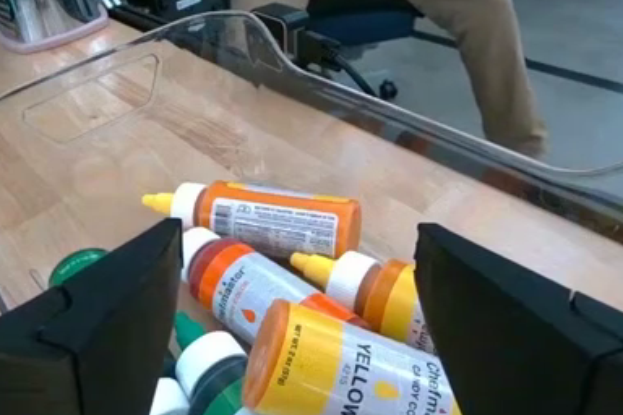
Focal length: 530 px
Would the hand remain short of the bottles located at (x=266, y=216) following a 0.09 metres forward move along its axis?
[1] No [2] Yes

[2] Yes

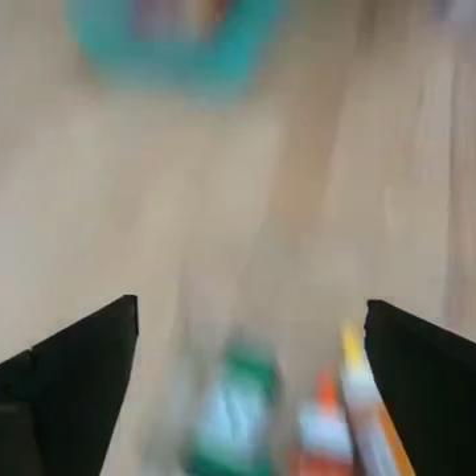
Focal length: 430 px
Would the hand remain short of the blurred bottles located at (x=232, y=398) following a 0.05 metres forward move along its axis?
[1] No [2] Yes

[2] Yes

